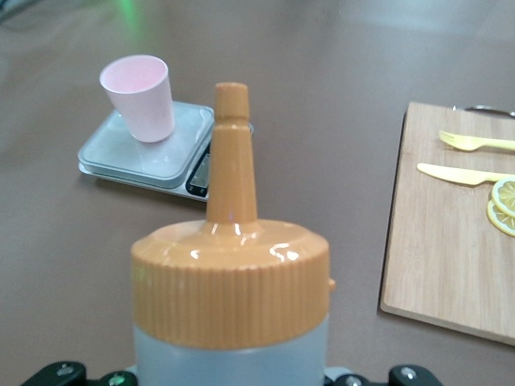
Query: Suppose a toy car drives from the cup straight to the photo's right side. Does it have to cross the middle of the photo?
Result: Yes
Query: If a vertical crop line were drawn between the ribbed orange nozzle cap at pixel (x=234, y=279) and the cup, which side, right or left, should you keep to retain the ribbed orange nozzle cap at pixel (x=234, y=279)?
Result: Right
